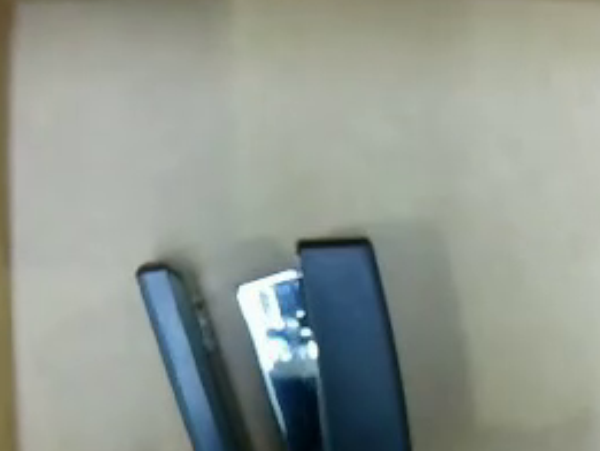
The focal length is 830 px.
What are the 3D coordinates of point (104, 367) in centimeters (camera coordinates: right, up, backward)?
(-5.1, -3.6, -21.4)

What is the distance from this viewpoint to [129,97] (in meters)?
0.217

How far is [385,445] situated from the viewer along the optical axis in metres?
0.180

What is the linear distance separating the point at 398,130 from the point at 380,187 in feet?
0.051

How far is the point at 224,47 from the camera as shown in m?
0.216

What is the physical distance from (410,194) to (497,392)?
56mm

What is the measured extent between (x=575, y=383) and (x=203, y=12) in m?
0.137

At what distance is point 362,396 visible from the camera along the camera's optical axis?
181 millimetres

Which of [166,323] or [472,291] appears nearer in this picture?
[166,323]

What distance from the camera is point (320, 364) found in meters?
0.183

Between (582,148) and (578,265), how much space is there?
0.101ft

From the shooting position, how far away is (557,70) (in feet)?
0.699

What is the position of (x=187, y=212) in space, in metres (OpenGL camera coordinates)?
(-0.029, 0.004, -0.215)

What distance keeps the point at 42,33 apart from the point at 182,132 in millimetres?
49

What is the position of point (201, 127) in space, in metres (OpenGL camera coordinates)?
(-0.025, 0.026, -0.216)

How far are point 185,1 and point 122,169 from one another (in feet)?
0.155

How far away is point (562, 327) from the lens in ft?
0.689

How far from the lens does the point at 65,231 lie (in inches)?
8.51

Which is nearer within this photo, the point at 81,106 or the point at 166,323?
the point at 166,323

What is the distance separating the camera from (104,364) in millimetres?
214

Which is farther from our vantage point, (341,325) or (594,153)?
(594,153)
